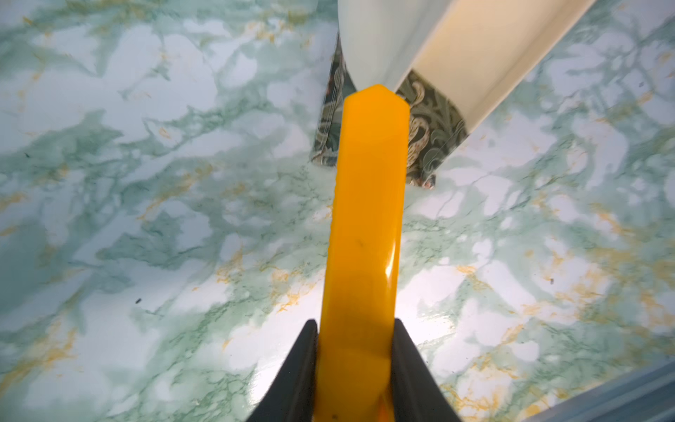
Which is further off, the surface at (618, 49) or the surface at (462, 268)? Answer in a sentence. Answer: The surface at (618, 49) is farther.
How far does the surface at (628, 67) lie from the point of view of this shot (inches)? Tell me briefly. Answer: Roughly 11.2 inches.
From the camera, how far is the surface at (233, 41) (inches)? Answer in a sentence. Answer: I'd say 8.9 inches.
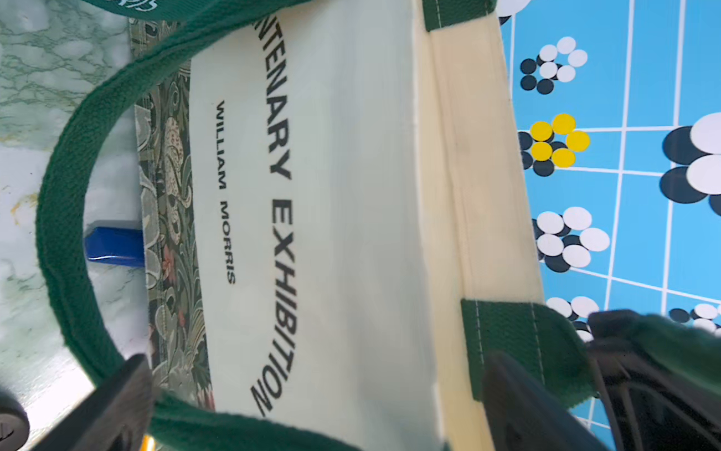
Which is further off, the surface at (286, 311) or the surface at (31, 207)? Answer in a sentence. Answer: The surface at (31, 207) is farther.
How far does the surface at (187, 109) lie from the point of view of this shot (inches)? Tell me briefly. Answer: Roughly 7.6 inches.
From the camera, how far is the surface at (674, 127) (inches)? Answer in a sentence. Answer: I'd say 20.2 inches.
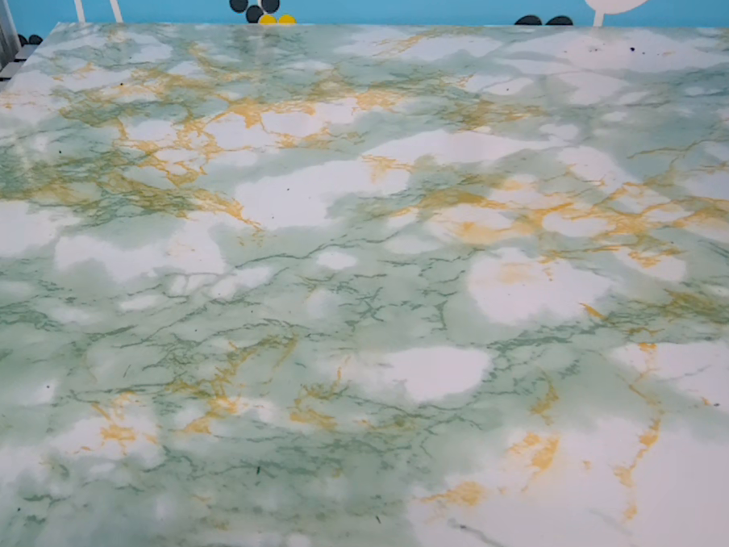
Which is further off, the surface at (621, 46) or the surface at (270, 427)? Answer in a sentence. Answer: The surface at (621, 46) is farther.
How far does the surface at (332, 370) lie from the point of view of this shot (inches)? Tell me briefly. Answer: Roughly 8.5 inches.
From the camera, how far is the surface at (92, 34) (inches)? Answer in a sentence. Answer: I'd say 15.5 inches.
